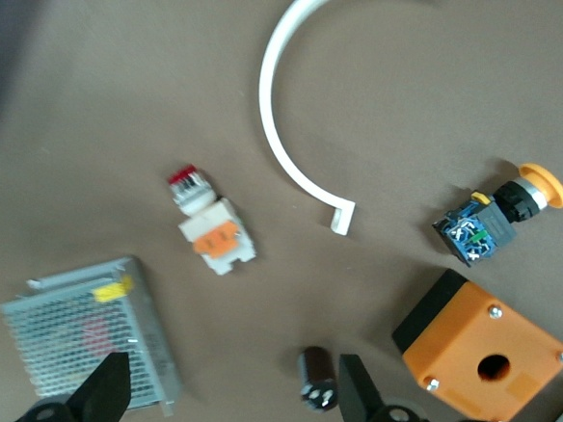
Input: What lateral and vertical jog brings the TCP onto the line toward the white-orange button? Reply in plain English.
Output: The in-plane displacement between the gripper axis and the white-orange button amounts to 22mm left and 53mm up.
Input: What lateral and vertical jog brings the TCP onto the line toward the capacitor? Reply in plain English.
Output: The in-plane displacement between the gripper axis and the capacitor amounts to 56mm right and 55mm down.
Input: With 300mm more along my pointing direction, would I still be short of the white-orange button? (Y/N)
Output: N
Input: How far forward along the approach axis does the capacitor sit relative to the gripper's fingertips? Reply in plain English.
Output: The gripper's remaining advance to be level with the capacitor is 109mm.
